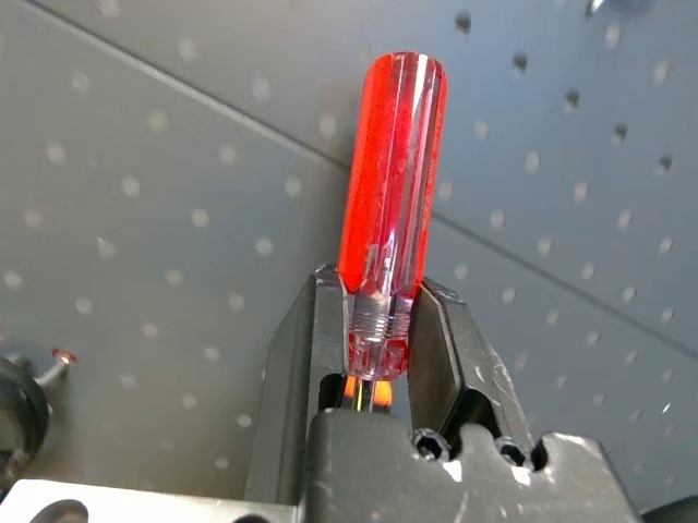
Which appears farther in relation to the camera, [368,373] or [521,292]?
[521,292]

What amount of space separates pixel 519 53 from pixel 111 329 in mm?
174

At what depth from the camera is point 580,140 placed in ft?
0.51

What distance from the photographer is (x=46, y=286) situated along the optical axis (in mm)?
151

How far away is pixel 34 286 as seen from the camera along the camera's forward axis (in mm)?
150

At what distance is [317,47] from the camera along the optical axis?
136 millimetres

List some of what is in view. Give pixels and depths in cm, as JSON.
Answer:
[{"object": "red-handled screwdriver", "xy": [392, 175], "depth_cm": 10.7}]

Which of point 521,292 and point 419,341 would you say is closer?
point 419,341

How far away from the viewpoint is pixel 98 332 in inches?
6.26

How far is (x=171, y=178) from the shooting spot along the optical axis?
0.472ft

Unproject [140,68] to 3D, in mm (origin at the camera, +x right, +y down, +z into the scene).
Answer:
(-63, -61, 132)

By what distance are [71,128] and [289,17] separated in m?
0.08

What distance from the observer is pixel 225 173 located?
5.72 inches

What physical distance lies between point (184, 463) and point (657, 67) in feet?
0.78

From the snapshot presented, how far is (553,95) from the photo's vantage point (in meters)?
0.15

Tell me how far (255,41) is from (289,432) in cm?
11.8

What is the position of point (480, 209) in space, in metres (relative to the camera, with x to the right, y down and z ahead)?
(0.050, -0.020, 0.160)
